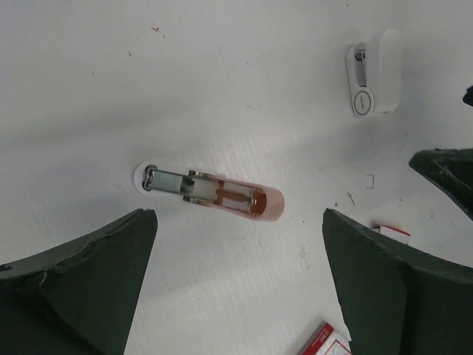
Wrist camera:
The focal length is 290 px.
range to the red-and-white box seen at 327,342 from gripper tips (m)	0.176
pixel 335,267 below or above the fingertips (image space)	below
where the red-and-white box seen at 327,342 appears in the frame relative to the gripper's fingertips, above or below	below
